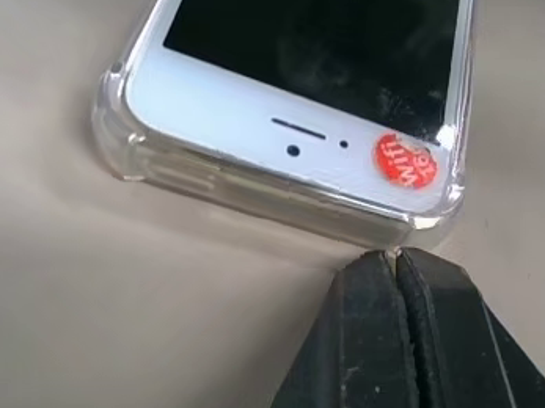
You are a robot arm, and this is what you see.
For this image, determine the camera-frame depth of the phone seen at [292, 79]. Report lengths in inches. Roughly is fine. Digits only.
4
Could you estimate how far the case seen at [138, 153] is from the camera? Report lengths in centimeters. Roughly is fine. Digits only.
10
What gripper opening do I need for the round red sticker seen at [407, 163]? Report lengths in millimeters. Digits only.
11
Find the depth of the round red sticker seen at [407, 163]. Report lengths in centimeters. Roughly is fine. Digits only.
10
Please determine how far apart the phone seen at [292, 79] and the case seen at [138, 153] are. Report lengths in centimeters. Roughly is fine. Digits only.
3
